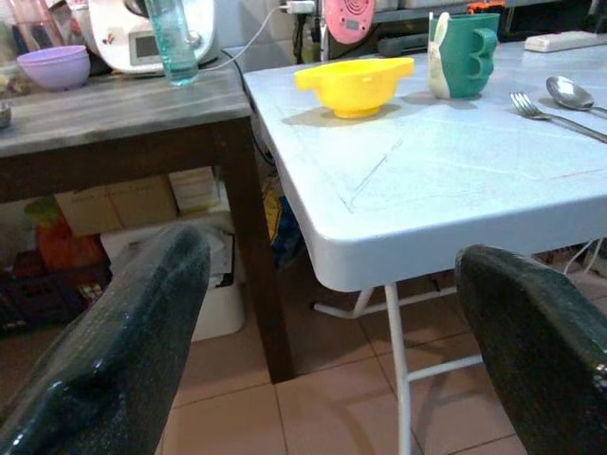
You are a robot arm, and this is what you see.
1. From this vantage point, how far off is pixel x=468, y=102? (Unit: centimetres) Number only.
47.9
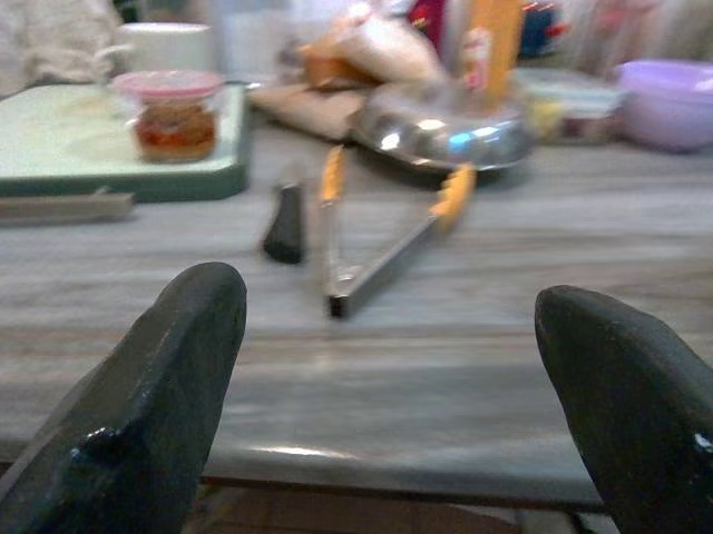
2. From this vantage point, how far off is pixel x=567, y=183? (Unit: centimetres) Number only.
38.9
